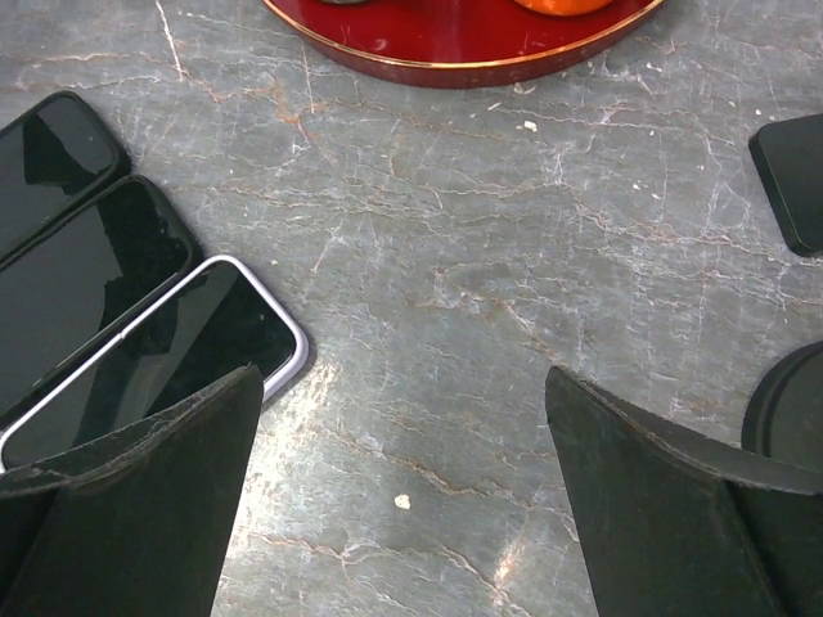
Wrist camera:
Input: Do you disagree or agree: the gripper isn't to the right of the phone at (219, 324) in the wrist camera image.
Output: Disagree.
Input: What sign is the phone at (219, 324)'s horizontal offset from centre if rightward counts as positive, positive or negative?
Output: Negative.
